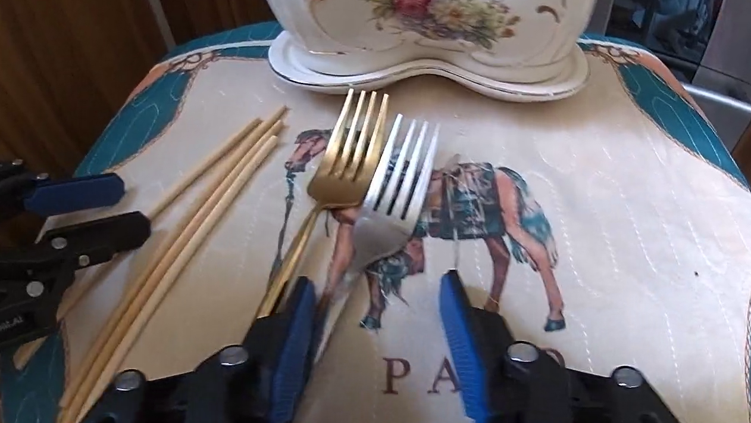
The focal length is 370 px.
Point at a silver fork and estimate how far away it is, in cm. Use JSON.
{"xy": [390, 211], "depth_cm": 15.1}
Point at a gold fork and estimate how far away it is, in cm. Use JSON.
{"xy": [344, 173], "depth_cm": 16.6}
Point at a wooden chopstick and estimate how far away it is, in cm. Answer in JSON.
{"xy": [86, 280], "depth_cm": 13.4}
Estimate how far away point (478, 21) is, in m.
0.144
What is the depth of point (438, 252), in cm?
13.7
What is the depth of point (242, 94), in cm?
21.0
